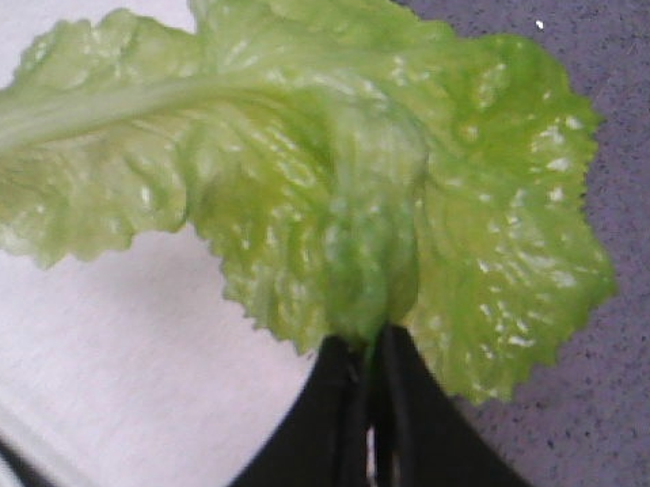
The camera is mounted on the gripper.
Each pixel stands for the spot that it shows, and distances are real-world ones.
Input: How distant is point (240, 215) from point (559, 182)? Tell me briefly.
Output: 3.0 in
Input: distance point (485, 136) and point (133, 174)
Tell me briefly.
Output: Looks like 3.2 in.
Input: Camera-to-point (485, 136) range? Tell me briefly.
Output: Roughly 6.1 in.
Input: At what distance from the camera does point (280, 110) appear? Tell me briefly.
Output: Roughly 5.6 in.
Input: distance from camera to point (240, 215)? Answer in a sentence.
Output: I'd estimate 5.9 in.
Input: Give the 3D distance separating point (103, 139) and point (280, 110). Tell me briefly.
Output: Roughly 1.5 in in a straight line.
